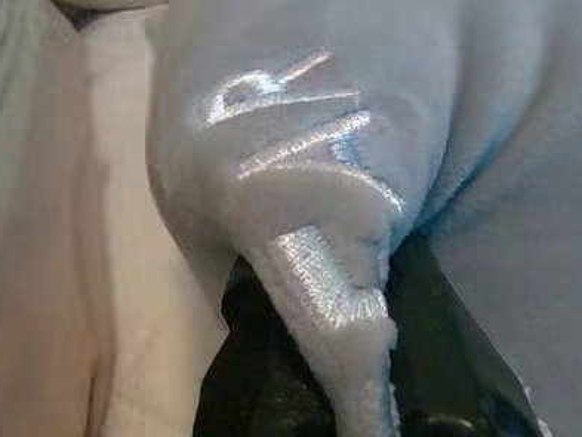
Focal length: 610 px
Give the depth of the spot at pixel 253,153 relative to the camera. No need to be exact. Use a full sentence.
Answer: Seen from the camera, the spot at pixel 253,153 lies at a depth of 8 cm.
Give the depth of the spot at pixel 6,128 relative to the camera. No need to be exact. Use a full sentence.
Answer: Seen from the camera, the spot at pixel 6,128 lies at a depth of 47 cm.
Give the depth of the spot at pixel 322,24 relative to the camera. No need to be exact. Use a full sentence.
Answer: Seen from the camera, the spot at pixel 322,24 lies at a depth of 11 cm.
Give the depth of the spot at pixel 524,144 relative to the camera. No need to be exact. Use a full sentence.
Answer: Seen from the camera, the spot at pixel 524,144 lies at a depth of 11 cm.
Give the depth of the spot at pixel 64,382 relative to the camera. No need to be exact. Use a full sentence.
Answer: Seen from the camera, the spot at pixel 64,382 lies at a depth of 34 cm.
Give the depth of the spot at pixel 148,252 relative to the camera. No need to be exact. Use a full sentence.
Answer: Seen from the camera, the spot at pixel 148,252 lies at a depth of 46 cm.
